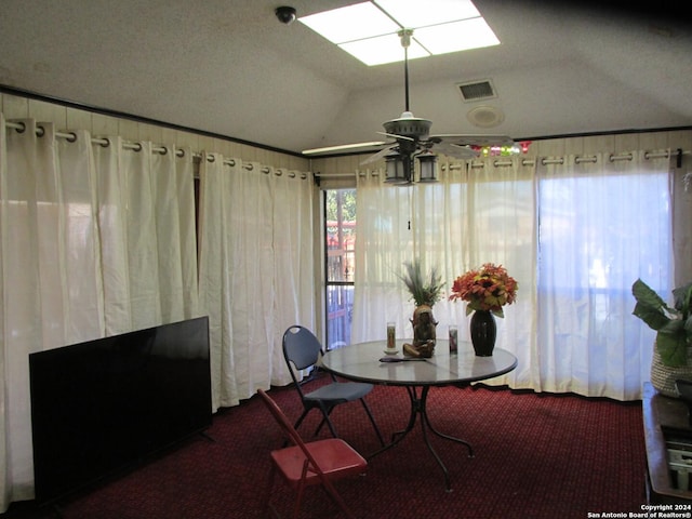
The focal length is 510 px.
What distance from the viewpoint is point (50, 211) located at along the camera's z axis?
9.48ft

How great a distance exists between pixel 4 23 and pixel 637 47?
10.6ft

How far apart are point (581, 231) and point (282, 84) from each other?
2732 millimetres

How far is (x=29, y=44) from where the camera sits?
2.60 meters

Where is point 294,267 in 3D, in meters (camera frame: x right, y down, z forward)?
(-0.50, 0.08, 4.95)

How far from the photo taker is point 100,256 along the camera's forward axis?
317 cm

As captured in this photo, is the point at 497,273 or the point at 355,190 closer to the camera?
the point at 497,273

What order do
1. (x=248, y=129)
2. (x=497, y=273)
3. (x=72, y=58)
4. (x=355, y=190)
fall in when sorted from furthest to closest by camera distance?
(x=355, y=190)
(x=248, y=129)
(x=497, y=273)
(x=72, y=58)

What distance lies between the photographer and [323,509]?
8.89 ft

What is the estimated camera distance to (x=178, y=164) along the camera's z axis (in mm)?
3773

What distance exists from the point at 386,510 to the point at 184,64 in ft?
9.34

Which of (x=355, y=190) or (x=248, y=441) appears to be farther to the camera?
(x=355, y=190)

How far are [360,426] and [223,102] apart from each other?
8.55 feet

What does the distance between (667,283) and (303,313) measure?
10.4 feet

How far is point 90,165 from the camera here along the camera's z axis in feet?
10.1

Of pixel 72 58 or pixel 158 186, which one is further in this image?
pixel 158 186

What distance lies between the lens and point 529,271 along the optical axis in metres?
4.52

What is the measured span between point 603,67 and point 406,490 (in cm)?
305

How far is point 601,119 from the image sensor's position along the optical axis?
4.11m

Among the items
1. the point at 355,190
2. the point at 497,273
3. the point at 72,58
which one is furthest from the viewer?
the point at 355,190

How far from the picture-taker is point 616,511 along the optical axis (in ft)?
8.57

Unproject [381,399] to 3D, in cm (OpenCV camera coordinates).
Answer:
(30, 121, 442)

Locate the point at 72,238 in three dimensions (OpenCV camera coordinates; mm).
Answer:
(-1608, -124, 3021)
